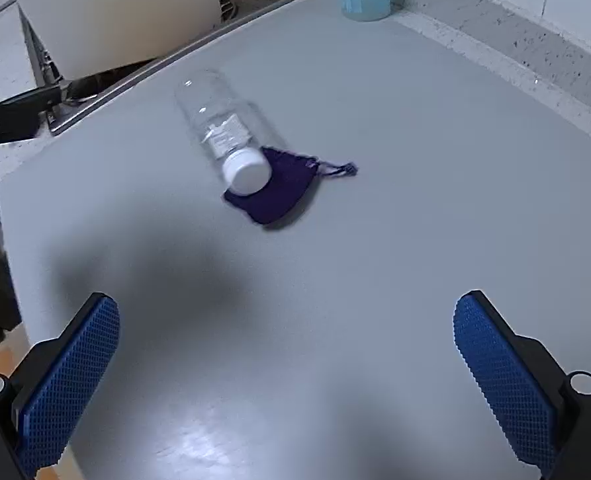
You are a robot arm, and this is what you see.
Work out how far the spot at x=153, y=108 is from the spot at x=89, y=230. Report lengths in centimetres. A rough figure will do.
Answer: In the real scene, the spot at x=153, y=108 and the spot at x=89, y=230 are separated by 16 cm, point to point.
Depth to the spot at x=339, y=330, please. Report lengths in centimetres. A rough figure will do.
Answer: The scene depth at the spot at x=339, y=330 is 26 cm.
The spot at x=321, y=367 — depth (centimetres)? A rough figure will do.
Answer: The spot at x=321, y=367 has a depth from the camera of 25 cm.
